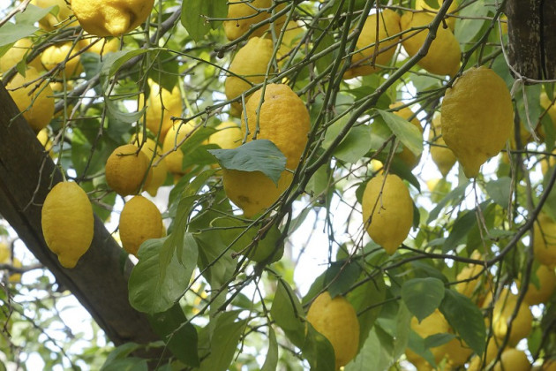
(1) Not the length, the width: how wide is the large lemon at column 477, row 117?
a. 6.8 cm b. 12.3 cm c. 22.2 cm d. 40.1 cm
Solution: a. 6.8 cm
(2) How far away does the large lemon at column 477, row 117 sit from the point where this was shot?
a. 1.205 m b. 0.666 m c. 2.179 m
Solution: a. 1.205 m
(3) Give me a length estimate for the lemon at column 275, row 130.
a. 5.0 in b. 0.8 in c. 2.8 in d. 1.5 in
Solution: a. 5.0 in
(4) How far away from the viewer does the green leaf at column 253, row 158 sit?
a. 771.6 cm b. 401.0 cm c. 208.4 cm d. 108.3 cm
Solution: d. 108.3 cm
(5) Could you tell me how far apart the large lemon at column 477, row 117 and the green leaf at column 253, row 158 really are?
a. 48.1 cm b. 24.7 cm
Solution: b. 24.7 cm
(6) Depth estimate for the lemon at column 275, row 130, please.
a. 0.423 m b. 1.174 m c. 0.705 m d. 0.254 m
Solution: b. 1.174 m
